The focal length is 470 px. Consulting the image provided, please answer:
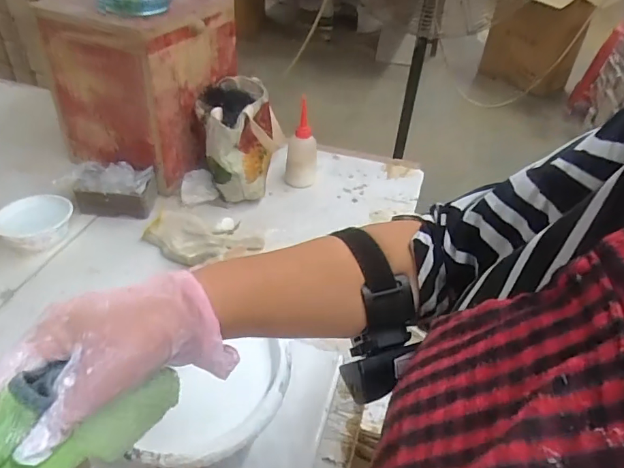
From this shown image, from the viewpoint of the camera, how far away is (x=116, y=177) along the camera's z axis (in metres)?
0.801

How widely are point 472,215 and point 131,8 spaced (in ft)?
2.198

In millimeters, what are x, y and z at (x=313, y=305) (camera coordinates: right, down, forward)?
(0, 47, 315)

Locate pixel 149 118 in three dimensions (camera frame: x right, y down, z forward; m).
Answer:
(-0.282, -0.201, 0.795)

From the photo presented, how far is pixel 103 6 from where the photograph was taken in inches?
28.25

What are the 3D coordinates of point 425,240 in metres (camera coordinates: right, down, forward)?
(0.080, 0.004, 0.336)

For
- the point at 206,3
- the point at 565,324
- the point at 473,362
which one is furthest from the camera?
the point at 206,3

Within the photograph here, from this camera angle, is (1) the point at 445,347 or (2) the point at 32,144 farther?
(2) the point at 32,144

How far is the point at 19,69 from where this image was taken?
7.248ft

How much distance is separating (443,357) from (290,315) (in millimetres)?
105

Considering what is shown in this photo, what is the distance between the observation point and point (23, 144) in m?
0.951

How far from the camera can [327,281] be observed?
1.043ft

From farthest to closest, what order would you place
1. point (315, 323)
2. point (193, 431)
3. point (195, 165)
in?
1. point (195, 165)
2. point (193, 431)
3. point (315, 323)

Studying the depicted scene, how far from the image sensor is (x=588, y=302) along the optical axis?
0.621 ft

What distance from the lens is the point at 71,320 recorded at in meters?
0.259

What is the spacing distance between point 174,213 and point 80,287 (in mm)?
179

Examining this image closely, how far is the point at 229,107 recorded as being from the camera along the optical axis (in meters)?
0.862

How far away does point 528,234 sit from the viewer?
0.874 feet

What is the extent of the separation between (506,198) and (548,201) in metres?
0.033

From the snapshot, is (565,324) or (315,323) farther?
(315,323)

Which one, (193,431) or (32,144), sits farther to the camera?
(32,144)

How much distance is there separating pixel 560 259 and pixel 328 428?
422mm

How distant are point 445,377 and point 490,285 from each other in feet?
0.189
